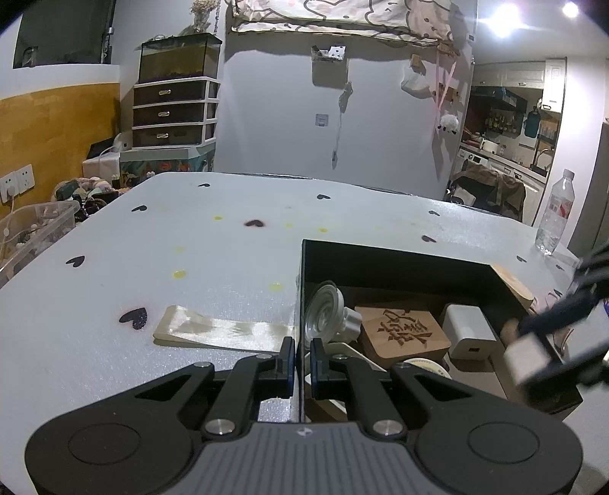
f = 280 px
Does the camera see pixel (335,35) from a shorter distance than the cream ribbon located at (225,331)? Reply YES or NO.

NO

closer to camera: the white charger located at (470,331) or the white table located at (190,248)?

the white charger

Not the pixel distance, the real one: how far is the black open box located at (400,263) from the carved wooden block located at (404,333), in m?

about 0.065 m

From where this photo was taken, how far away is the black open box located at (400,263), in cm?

about 24.8 cm

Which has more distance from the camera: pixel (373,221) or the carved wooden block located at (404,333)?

pixel (373,221)

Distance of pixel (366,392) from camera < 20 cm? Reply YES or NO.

YES

